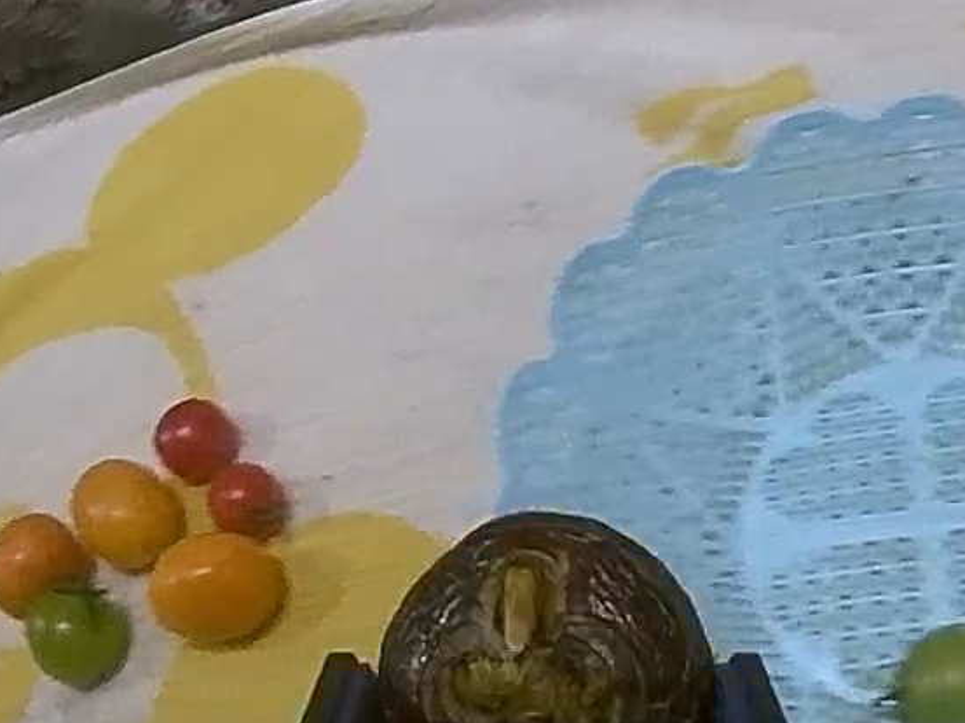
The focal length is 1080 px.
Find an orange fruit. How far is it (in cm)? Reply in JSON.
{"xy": [220, 585], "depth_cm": 31.8}
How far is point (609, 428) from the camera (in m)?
0.288
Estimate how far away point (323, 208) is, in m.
0.432
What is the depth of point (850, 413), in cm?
29.9
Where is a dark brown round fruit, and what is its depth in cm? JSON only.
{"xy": [550, 657], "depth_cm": 10.9}
